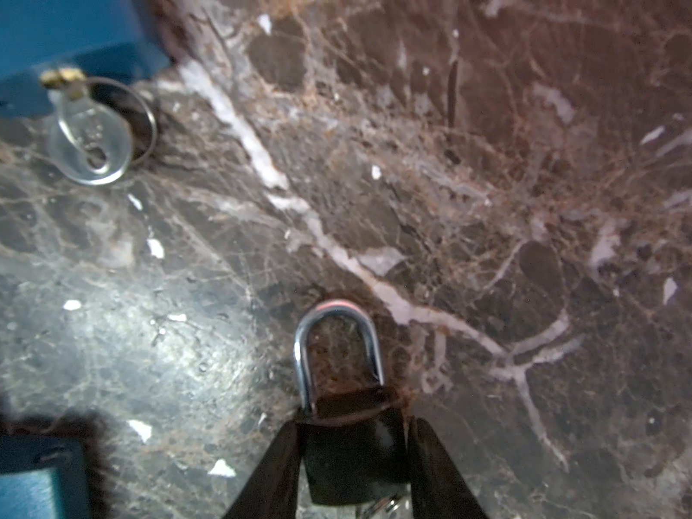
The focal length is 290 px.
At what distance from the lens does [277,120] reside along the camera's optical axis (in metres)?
0.082

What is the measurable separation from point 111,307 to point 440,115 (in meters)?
0.109

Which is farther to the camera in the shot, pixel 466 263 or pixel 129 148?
pixel 466 263

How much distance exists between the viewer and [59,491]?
79 mm

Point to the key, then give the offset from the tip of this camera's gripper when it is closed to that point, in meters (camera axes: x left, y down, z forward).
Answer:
[88, 134], offset (0.062, -0.081, -0.022)

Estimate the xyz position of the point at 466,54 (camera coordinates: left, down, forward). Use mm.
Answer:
(-34, -54, 84)

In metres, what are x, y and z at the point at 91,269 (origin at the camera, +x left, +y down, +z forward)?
(0.072, 0.003, 0.084)

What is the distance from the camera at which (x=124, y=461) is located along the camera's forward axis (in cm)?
9.3

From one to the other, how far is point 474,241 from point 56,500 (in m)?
0.138

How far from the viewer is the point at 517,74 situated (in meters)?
0.086

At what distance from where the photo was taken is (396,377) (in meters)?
0.096

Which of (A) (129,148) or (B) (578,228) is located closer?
(A) (129,148)

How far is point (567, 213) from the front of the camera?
9.2cm

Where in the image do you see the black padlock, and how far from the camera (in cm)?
(351,449), 8.4 cm

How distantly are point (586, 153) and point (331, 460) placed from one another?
117mm

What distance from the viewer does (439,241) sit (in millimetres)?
90

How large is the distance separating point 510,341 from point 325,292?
2.54 inches

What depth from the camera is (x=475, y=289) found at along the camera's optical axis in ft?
0.307
